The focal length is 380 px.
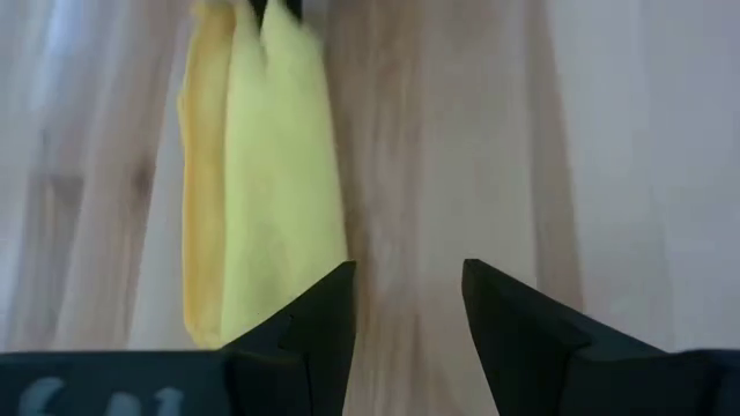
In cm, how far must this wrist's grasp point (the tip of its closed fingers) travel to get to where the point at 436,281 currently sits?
4.5

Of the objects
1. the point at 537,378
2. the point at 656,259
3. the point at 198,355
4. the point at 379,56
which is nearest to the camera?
the point at 198,355

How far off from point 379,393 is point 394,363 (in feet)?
0.043

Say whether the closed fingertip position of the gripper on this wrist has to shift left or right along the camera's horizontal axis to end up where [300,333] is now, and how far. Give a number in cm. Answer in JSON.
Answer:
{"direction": "left", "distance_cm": 2.3}

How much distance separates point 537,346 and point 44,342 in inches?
9.14

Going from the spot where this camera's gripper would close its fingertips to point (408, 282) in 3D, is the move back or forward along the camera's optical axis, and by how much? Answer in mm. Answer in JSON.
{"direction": "forward", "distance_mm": 44}

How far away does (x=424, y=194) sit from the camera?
0.158 metres

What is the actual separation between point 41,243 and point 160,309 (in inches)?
3.37

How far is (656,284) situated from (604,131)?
0.061 m

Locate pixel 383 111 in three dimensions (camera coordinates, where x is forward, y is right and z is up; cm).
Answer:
(16.9, 0.4, 4.5)

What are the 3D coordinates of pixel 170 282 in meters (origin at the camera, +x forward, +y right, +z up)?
(0.177, -0.096, -0.033)

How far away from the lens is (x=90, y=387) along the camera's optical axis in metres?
0.036

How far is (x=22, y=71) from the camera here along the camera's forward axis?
224 millimetres

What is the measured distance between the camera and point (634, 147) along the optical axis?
144 millimetres

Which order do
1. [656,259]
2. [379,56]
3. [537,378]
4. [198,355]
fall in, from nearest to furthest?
[198,355]
[537,378]
[656,259]
[379,56]

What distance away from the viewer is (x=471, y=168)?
15.6 centimetres

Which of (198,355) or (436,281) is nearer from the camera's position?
(198,355)

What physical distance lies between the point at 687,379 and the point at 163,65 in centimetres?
23.9

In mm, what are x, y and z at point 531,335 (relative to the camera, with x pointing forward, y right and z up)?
(68, 29, -23)

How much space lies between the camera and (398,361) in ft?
0.488

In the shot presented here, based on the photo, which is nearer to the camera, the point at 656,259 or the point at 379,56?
the point at 656,259

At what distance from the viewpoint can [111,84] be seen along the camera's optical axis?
207 mm

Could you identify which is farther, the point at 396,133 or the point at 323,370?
the point at 396,133

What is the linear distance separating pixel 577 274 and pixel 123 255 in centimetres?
20.7

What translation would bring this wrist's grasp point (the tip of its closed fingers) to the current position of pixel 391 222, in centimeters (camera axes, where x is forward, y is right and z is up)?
(5.0, -0.2, 1.5)

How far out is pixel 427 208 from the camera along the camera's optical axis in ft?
0.515

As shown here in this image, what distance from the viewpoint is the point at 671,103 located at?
0.144 metres
